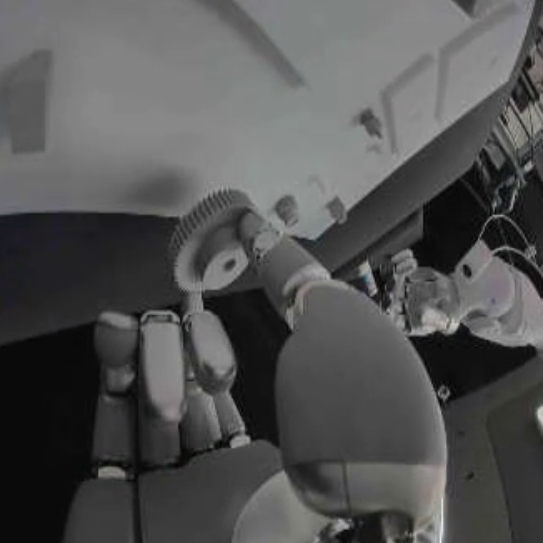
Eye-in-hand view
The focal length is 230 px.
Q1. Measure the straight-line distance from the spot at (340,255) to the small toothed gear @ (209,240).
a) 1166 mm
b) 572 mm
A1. b

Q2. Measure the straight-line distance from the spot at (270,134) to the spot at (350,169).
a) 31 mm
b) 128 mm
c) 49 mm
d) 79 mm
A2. b

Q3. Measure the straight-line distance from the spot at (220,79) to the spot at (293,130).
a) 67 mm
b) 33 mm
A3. a

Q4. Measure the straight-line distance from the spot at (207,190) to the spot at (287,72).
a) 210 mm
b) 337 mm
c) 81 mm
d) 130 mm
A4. c

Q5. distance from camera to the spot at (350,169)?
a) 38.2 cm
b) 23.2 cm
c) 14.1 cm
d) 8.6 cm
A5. b

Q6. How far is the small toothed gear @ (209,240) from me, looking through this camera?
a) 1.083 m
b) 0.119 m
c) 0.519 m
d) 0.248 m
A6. b

